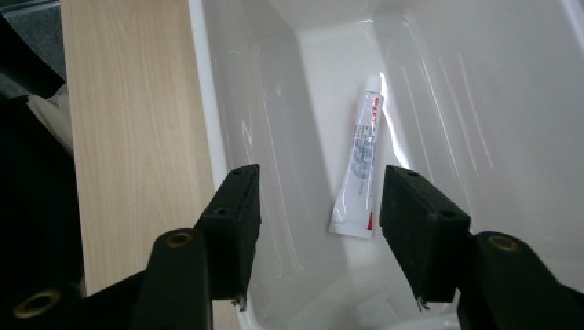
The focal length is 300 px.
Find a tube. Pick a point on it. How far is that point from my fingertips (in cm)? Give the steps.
Where the fingertips would meet: pixel (315, 182), depth ≈ 11.2 cm
Tube: pixel (351, 222), depth ≈ 24.4 cm
Ahead = object depth - fingertip depth = 24.4 - 11.2 = 13.2 cm
Right of the fingertips ≈ 4.0 cm
Down from the fingertips ≈ 4.0 cm
Distance = sqrt(ahead^2 + right^2 + down^2) = sqrt(13.2^2 + 4.0^2 + 4.0^2) = 14.4 cm
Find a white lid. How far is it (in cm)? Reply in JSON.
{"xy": [373, 79], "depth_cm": 26.8}
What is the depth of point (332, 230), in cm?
24.6
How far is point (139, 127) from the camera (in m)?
0.281
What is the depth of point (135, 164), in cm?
27.5
